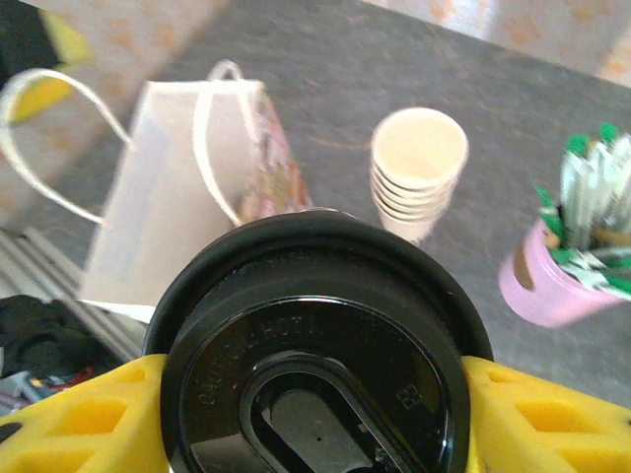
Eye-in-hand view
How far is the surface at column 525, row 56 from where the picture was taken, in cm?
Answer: 63.1 cm
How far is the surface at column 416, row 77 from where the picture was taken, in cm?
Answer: 65.1 cm
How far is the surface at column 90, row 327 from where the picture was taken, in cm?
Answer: 57.0 cm
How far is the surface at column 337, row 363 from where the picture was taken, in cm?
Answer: 8.2 cm
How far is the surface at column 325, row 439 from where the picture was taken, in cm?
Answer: 8.5 cm
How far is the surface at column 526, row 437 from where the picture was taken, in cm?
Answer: 6.3 cm
